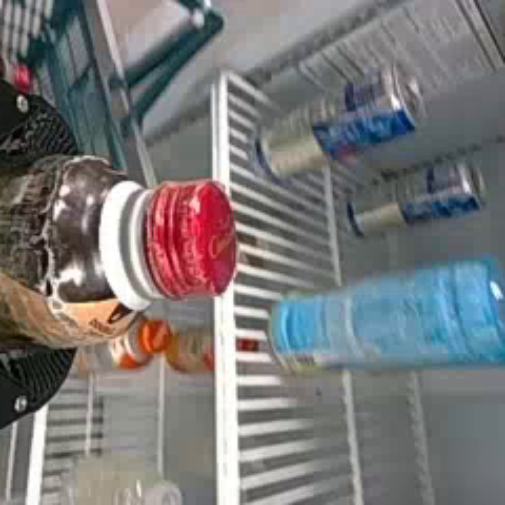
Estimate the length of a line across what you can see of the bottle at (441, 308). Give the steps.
Actual size ~ 6.2 cm
Endpoints: (439, 267), (444, 365)
Size in the image = sqrt((444 - 439)**2 + (365 - 267)**2) = 98 px
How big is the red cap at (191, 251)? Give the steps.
Actual size ~ 3.0 cm
Endpoints: (187, 184), (195, 296)
Size in the image = sqrt((195 - 187)**2 + (296 - 184)**2) = 112 px
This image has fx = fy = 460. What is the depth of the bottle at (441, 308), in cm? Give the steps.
Depth = focal length * actual size / size in the image = 460 * 6.2 / 98 = 29.1 cm
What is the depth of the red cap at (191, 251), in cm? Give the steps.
Depth = focal length * actual size / size in the image = 460 * 3.0 / 112 = 12.3 cm
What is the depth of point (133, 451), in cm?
59.2
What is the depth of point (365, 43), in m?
0.385
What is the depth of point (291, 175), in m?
0.386
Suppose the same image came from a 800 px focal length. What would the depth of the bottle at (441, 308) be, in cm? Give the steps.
Depth = focal length * actual size / size in the image = 800 * 6.2 / 98 = 50.6 cm
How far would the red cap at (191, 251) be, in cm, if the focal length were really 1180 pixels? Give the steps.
Depth = focal length * actual size / size in the image = 1180 * 3.0 / 112 = 31.6 cm
